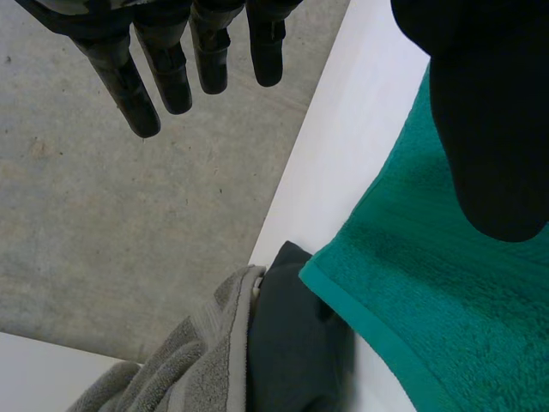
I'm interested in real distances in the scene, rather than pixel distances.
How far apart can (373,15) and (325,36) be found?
0.186 meters

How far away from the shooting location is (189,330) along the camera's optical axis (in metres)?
0.381

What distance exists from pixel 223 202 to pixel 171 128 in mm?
163

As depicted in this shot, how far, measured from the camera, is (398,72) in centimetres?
33.8

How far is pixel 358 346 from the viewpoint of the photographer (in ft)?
0.789

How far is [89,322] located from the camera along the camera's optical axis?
611mm

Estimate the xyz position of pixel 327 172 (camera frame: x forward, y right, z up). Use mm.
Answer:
(425, 65, 46)

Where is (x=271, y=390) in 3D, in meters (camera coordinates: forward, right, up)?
(0.224, -0.003, -0.121)

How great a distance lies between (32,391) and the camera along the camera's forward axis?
0.492 meters

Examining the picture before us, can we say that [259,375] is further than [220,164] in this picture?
No

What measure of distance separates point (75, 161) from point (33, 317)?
0.936ft

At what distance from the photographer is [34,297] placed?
1.918ft

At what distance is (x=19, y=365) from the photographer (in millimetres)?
528

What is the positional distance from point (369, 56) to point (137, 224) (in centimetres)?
46.9

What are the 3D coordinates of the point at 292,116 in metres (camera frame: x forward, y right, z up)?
(0.651, 0.032, 0.179)

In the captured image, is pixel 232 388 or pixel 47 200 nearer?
pixel 232 388

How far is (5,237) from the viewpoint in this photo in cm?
56.3

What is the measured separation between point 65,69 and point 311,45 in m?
0.435

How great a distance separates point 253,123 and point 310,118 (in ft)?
0.359

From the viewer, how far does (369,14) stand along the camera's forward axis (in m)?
0.496

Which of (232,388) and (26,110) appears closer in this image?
(232,388)
